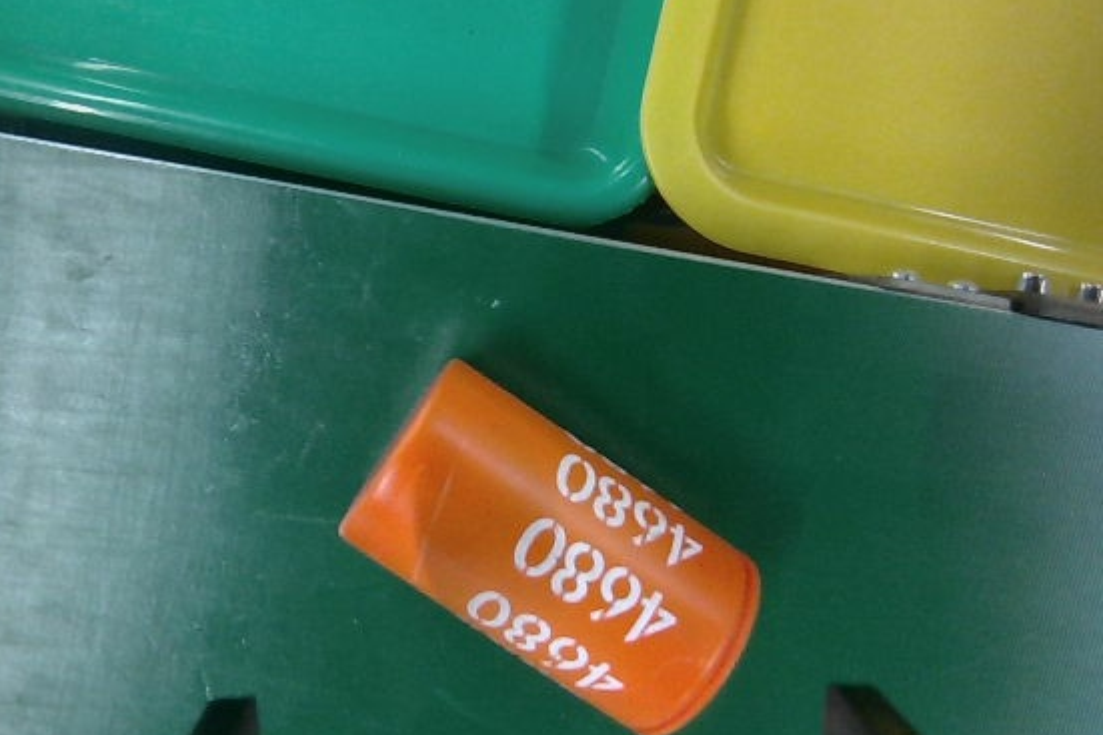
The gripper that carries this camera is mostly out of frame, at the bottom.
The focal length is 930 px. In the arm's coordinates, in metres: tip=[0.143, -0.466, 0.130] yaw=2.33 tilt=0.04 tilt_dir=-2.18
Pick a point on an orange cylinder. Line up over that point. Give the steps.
Orange cylinder: pixel (495, 511)
Spot straight below the gripper: (525, 644)
Gap right in the image ≈ -0.005 m
Gap up in the image ≈ 0.028 m
Image right, in the arm's axes = (cos(yaw), sin(yaw)) = (cos(2.33), sin(2.33)) = (-0.688, 0.725)
Image up, in the arm's axes = (-sin(yaw), cos(yaw)) = (-0.725, -0.688)
Move = gap right × image right + gap up × image up = -0.005 × (-0.688, 0.725) + 0.028 × (-0.725, -0.688) = (-0.017, -0.023) m
Goal = tip + move = (0.143, -0.466) + (-0.017, -0.023) = (0.126, -0.489) m
Length of the move = √((-0.017)² + (-0.023)²) = 0.029 m
Lined up before moving (within 0.02 m)? 0.029 ≥ 0.02, so no
